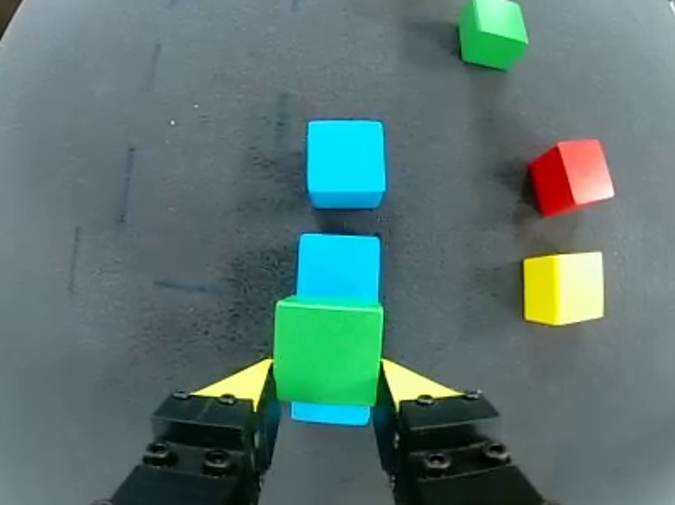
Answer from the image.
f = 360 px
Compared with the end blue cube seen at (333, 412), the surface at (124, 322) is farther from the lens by 1.3 in.
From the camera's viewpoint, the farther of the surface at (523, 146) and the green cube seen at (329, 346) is the surface at (523, 146).
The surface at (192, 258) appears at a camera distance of 6.4 in.
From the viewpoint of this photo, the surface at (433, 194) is 6.5 in away.
